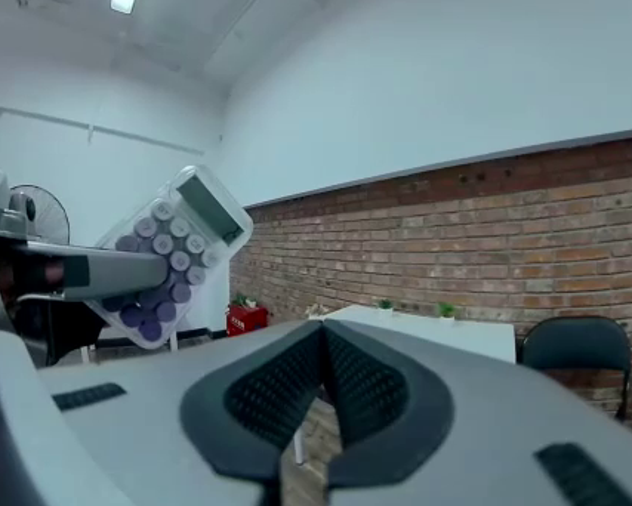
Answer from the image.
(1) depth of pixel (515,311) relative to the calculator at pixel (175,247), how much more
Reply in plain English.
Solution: About 0.542 meters.
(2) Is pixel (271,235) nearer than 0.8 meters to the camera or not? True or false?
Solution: False.
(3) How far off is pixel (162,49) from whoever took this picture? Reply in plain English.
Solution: Its depth is about 1.448 meters.
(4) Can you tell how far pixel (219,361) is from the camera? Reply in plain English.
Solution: 0.078 meters, roughly.
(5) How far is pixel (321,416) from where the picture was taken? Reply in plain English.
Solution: Its depth is about 1.270 meters.
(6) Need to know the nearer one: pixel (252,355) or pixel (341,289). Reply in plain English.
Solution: Pixel (252,355) is nearer the lens.
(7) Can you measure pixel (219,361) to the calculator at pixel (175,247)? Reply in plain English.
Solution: About 0.127 meters, straight-line.
